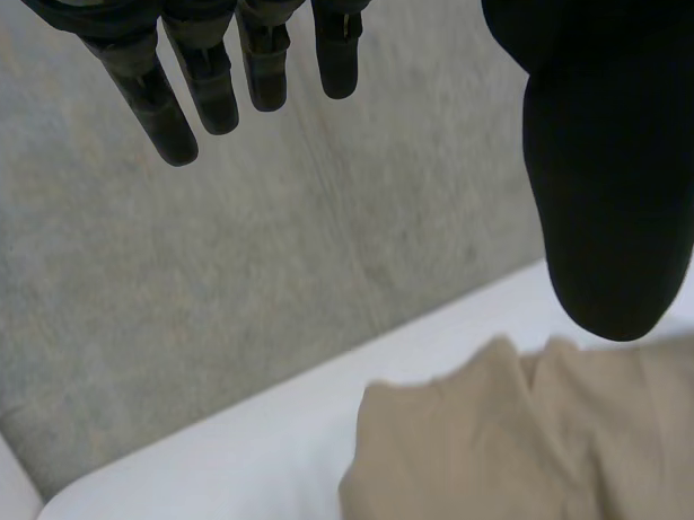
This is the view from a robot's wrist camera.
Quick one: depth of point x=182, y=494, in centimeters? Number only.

53.2

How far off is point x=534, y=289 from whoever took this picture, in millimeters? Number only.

734

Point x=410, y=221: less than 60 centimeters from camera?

No

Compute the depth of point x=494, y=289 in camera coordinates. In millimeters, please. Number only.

792

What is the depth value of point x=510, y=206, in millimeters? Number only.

821

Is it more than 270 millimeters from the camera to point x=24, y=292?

Yes

